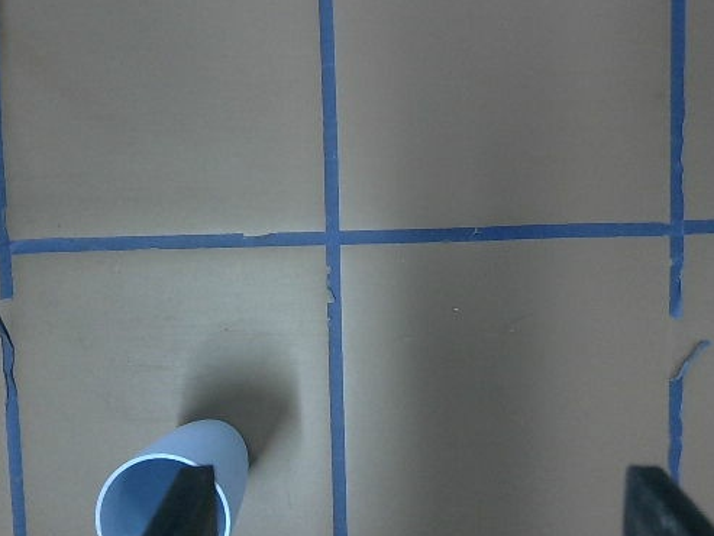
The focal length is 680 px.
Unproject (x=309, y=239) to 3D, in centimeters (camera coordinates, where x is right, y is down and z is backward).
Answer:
(-3.3, -2.0, -47.4)

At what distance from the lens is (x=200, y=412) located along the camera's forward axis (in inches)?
19.63

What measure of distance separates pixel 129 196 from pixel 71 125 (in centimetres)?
6.3

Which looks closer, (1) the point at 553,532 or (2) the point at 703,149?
(2) the point at 703,149

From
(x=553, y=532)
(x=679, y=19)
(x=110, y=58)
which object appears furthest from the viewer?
(x=553, y=532)

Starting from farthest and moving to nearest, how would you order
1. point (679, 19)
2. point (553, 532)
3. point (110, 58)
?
1. point (553, 532)
2. point (110, 58)
3. point (679, 19)

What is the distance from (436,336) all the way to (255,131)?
0.19m

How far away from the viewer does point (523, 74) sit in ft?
1.47

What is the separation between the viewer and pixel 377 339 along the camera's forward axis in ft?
1.58

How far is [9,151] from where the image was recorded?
47.7cm

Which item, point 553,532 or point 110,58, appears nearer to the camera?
point 110,58

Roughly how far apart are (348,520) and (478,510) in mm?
95

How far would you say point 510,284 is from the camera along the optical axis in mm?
470

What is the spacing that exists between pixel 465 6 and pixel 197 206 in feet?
0.75

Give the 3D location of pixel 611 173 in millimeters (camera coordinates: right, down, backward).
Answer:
(173, -64, -453)

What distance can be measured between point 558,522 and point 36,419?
387 mm

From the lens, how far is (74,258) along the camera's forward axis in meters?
0.49

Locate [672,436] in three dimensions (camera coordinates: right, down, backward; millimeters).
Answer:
(223, 119, -479)

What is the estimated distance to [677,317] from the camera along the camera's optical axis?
46.6 centimetres

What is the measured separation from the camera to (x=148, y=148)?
1.545 feet

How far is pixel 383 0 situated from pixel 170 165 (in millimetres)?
184

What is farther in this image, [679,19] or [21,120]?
[21,120]

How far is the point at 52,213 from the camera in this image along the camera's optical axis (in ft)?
1.58
